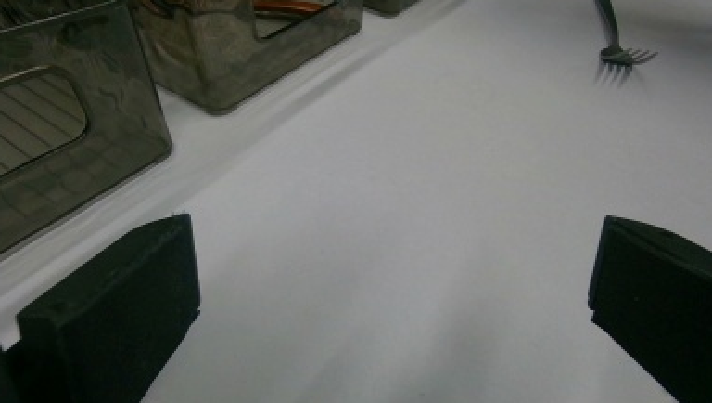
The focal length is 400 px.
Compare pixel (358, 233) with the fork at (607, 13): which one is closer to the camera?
pixel (358, 233)

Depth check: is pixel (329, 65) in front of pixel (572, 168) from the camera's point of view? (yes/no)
no

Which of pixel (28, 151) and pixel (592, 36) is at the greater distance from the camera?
pixel (592, 36)

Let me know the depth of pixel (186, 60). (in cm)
approximately 21.3 cm

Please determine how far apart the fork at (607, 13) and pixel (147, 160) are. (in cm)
approximately 39.8 cm

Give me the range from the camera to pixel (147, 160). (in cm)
approximately 19.7 cm

